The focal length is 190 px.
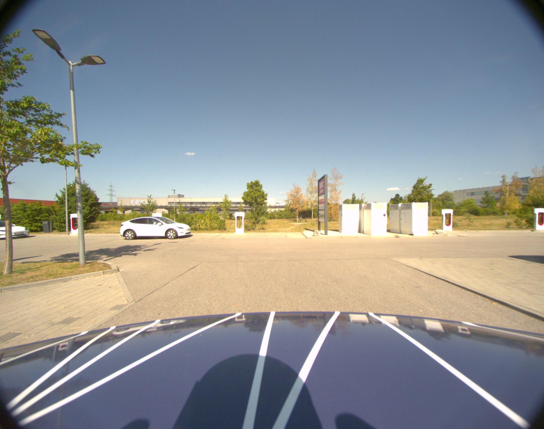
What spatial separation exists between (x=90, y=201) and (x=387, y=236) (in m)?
30.5

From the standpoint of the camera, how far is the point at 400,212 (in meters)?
14.4

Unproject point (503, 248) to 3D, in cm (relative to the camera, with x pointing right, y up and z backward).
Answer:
(1032, -142, -856)

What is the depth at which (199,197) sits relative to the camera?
79668 mm

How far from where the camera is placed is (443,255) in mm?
7210

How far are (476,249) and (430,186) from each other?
19113 millimetres

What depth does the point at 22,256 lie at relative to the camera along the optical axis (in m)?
8.22

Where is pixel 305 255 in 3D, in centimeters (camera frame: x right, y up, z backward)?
(129, -154, -769)

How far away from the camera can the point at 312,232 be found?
16.0 metres

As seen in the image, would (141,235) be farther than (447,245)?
Yes

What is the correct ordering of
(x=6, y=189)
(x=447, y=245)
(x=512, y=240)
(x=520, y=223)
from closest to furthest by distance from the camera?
(x=6, y=189) → (x=447, y=245) → (x=512, y=240) → (x=520, y=223)

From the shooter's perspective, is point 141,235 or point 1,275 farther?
point 141,235

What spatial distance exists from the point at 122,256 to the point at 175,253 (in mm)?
2028

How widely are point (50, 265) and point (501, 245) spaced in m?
19.0

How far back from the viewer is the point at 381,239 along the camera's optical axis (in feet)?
41.8

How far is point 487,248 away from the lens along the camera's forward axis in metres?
8.66

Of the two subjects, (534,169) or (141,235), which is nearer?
(141,235)

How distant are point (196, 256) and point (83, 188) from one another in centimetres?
2372

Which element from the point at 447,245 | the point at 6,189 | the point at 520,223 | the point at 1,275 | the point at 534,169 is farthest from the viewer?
the point at 534,169

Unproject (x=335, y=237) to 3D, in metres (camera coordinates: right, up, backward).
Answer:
(4.26, -1.42, -13.04)

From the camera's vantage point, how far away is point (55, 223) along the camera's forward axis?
1871 centimetres

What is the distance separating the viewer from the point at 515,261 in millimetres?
6040

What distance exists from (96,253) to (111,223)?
23.8 meters
